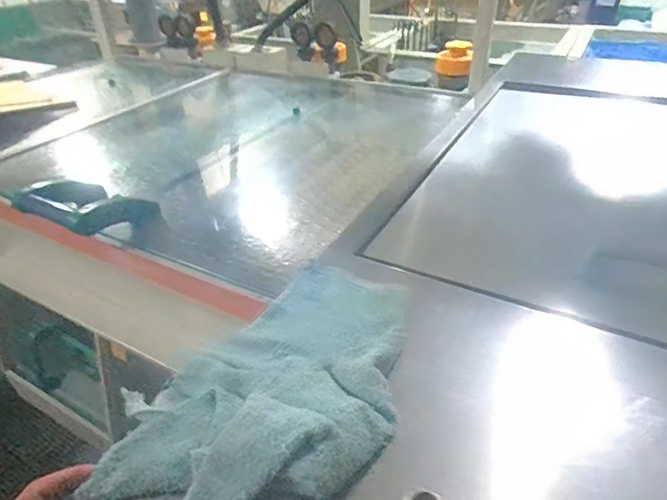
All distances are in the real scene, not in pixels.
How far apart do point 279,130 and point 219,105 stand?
0.401m

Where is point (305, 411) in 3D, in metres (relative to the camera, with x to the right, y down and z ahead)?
(-0.023, 0.131, 0.378)

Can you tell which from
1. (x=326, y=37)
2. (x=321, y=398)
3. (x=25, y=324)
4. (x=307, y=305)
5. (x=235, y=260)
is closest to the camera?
(x=321, y=398)

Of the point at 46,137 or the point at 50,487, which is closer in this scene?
the point at 50,487

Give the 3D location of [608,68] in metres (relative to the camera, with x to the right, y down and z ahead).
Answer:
(1.207, -0.797, 2.039)

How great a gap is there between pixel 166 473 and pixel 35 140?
3.772ft

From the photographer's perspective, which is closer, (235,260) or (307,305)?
(307,305)

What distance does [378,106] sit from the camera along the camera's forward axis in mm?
1373

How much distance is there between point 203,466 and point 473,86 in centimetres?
117.9

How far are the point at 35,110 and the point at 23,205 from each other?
0.740 meters

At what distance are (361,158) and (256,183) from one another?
292 millimetres

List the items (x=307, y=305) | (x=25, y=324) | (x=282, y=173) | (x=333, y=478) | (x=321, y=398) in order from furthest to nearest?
(x=282, y=173) > (x=25, y=324) > (x=307, y=305) > (x=321, y=398) > (x=333, y=478)

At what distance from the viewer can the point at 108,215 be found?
0.769 meters

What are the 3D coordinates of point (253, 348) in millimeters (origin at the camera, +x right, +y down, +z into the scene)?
(-81, 100, 472)

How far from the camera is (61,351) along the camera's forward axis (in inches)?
41.65

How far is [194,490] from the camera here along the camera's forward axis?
0.345 meters

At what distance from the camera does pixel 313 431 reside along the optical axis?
358 millimetres

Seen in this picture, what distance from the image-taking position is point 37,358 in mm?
1051

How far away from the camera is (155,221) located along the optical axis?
83.7 centimetres

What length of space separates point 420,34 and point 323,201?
1899 millimetres

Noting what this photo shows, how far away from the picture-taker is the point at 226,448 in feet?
1.183

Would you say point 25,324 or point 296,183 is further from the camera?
point 296,183

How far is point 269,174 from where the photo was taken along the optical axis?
118.7 centimetres
